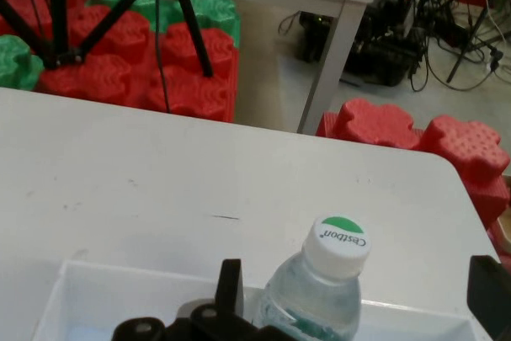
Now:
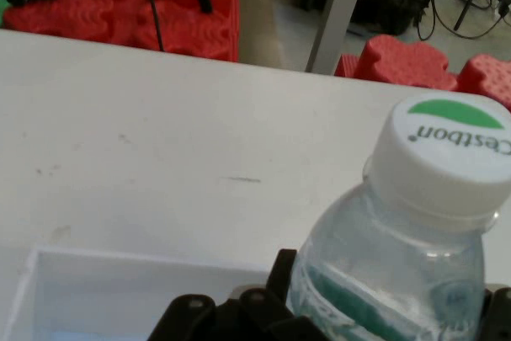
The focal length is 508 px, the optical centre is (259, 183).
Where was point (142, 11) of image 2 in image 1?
[154, 74]
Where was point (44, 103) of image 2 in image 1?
[72, 154]
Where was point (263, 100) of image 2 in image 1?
[247, 154]
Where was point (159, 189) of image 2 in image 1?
[158, 224]
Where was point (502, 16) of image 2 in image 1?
[492, 70]
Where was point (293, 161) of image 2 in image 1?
[266, 204]
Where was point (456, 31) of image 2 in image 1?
[449, 83]
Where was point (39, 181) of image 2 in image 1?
[66, 215]
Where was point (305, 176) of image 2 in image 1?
[274, 216]
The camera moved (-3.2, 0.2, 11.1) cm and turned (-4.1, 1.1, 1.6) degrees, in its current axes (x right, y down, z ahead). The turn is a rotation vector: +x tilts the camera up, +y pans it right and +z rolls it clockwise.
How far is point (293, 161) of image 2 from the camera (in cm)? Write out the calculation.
In image 1: (266, 204)
Lens distortion: small
With the camera's turn undone = (266, 204) rotated by (4.1, -1.1, -1.6) degrees = (256, 168)
Disparity in x = 256 - 293 = -37 px
Pixels from centre = 256 - 259 = -3 px
Depth = (focal length · move right - pixels from centre · move ahead) / disparity = (508 · (-3.2) - (-3) · 11.1) / (-37) = (-1625.6 - (-33.3)) / (-37) = -1592.3 / (-37) = 43.0 cm
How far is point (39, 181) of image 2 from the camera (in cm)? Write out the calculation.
In image 1: (66, 215)
Lens distortion: small
With the camera's turn undone = (66, 215) rotated by (4.1, -1.1, -1.6) degrees = (56, 184)
Disparity in x = 56 - 39 = 17 px
Pixels from centre = 56 - 259 = -203 px
Depth = (focal length · move right - pixels from centre · move ahead) / disparity = (508 · (-3.2) - (-203) · 11.1) / 17 = (-1625.6 - (-2253.3)) / 17 = 627.7 / 17 = 36.9 cm
